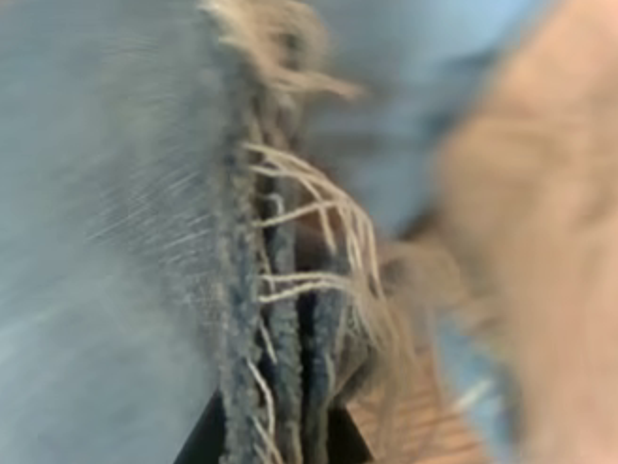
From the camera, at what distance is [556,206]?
0.184m

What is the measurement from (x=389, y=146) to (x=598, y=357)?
0.303ft

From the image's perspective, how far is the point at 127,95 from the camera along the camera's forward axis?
21.6cm

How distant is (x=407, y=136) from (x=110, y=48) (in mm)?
111

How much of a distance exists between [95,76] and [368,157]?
0.104m

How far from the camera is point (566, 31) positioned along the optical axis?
17.6cm

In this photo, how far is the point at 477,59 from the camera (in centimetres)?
19.0

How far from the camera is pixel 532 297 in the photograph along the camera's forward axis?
19.0 cm

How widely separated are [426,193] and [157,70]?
0.339ft

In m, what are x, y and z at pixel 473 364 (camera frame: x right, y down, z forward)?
(0.056, 0.045, 0.215)

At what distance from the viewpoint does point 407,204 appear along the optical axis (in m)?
0.206

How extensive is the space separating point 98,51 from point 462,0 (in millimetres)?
127

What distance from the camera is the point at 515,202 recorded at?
184 millimetres

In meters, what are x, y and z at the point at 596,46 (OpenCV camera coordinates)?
(0.081, -0.053, 0.174)

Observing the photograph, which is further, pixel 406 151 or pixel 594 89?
pixel 406 151

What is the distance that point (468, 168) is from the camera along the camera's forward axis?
0.183 meters

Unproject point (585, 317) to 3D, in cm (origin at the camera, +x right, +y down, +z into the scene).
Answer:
(8.4, 2.6, 19.4)

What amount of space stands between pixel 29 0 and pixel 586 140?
19.6cm

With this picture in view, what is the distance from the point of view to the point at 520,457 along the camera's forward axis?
0.205 meters
